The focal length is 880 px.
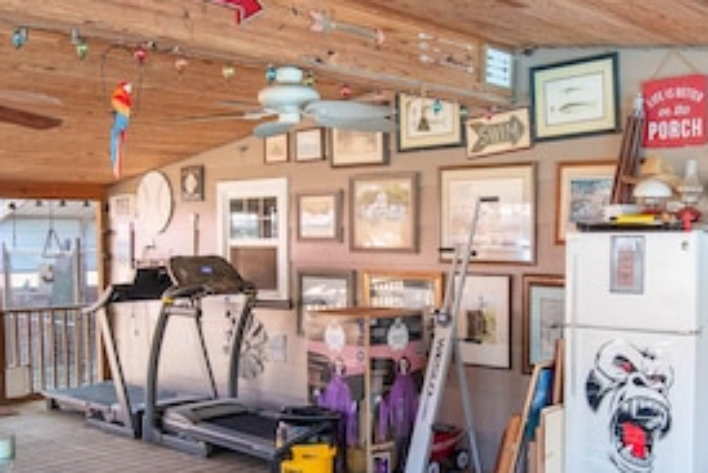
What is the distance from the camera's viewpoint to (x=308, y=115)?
4447 mm

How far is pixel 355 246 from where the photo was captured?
22.2ft

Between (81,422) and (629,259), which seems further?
(81,422)

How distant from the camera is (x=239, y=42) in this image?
3.90 metres

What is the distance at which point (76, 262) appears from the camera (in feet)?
30.1

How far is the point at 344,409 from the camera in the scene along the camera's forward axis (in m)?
5.73

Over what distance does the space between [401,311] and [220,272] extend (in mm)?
1929

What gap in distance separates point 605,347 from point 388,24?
6.54 feet

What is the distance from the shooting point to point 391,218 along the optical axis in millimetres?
6467

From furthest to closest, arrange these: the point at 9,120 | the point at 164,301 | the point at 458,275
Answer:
the point at 164,301, the point at 458,275, the point at 9,120

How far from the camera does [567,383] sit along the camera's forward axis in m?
4.55

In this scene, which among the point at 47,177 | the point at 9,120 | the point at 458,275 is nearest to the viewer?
the point at 9,120

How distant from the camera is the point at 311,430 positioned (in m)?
5.58

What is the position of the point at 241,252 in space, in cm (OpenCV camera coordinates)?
(-96, 15, 783)

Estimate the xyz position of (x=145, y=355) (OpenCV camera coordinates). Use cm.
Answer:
(-196, 115, 853)

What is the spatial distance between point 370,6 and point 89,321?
5.98 m

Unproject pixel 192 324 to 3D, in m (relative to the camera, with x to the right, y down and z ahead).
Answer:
(-1.46, 0.82, 8.22)

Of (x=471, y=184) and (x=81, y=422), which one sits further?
(x=81, y=422)

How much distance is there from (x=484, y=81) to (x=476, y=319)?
1585mm

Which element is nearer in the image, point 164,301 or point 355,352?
point 355,352

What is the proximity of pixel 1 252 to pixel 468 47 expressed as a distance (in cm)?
522

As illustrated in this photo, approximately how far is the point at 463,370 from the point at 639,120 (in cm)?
202

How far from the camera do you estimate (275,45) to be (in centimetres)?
401
